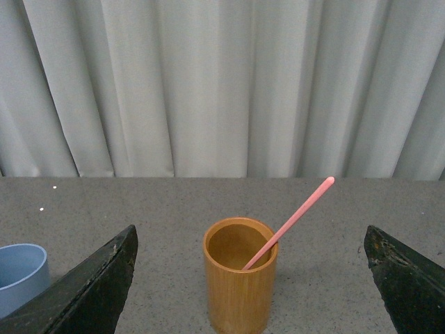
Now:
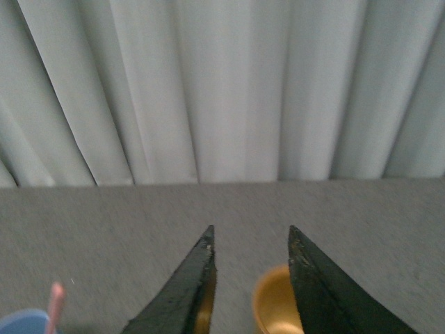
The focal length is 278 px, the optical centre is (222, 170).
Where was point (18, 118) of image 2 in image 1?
[11, 108]
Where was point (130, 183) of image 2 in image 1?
[111, 175]
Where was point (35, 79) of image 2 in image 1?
[31, 73]
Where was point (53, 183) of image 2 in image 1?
[38, 173]
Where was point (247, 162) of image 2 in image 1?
[218, 157]
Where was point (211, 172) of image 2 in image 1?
[186, 168]
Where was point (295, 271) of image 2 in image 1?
on the gripper
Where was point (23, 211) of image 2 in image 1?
[6, 195]
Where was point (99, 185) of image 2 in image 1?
[81, 176]
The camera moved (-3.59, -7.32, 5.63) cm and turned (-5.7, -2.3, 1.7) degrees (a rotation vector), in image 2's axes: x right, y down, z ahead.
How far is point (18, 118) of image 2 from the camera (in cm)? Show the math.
In image 1: (11, 108)
Lens distortion: small
Corrected for the turn = (11, 108) rotated by (5.7, 2.3, -1.7) degrees = (21, 87)
Shift in y = 87 - 118 = -31 px
Pixels from centre = 87 - 170 = -83 px
Depth = (focal length · move down - pixels from centre · move ahead) / shift = (278 · (-7.32) - (-83) · 5.63) / (-31) = (-2034.96 - (-467.29)) / (-31) = -1567.67 / (-31) = 50.6 cm
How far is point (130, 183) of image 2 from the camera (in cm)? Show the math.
In image 1: (111, 175)
Lens distortion: small
Corrected for the turn = (111, 175) rotated by (5.7, 2.3, -1.7) degrees = (123, 151)
Shift in y = 151 - 183 = -32 px
Pixels from centre = 151 - 170 = -19 px
Depth = (focal length · move down - pixels from centre · move ahead) / shift = (278 · (-7.32) - (-19) · 5.63) / (-32) = (-2034.96 - (-106.97)) / (-32) = -1927.99 / (-32) = 60.2 cm
